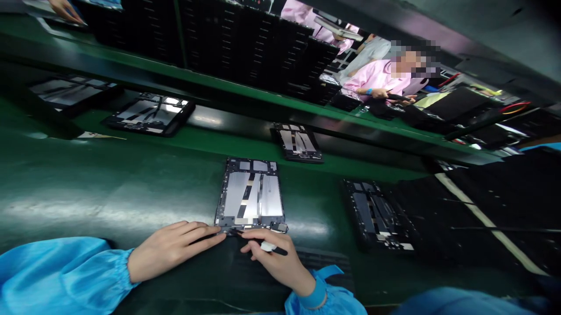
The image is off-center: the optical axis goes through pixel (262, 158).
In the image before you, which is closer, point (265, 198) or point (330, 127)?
point (265, 198)

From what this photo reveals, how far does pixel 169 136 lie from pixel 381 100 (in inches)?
58.35

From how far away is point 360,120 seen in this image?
3.398ft

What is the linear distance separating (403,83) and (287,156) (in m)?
1.426

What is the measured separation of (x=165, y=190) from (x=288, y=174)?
32.8cm

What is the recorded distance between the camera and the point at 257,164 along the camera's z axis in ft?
1.338

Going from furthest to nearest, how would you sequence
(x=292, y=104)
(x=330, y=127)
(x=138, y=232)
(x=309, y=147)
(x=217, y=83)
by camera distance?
(x=330, y=127) > (x=292, y=104) > (x=217, y=83) > (x=309, y=147) > (x=138, y=232)

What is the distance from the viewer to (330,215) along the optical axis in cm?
37.9

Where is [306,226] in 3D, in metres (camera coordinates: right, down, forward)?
(0.109, 0.226, 0.349)

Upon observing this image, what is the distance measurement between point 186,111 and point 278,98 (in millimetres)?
554

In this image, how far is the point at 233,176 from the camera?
1.183ft

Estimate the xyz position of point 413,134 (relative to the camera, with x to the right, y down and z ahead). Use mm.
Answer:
(1212, -259, 1120)

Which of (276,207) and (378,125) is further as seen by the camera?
(378,125)

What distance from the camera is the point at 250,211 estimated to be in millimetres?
314

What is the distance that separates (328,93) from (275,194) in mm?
893

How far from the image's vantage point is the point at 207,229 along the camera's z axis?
240 millimetres

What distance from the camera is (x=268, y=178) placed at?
0.386 metres

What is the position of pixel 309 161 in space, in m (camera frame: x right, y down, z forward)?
(0.169, 0.014, 0.498)

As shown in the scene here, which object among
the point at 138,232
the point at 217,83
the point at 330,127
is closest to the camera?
the point at 138,232

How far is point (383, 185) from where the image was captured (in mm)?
509

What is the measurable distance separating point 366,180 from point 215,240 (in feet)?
1.782

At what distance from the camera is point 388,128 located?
3.517ft
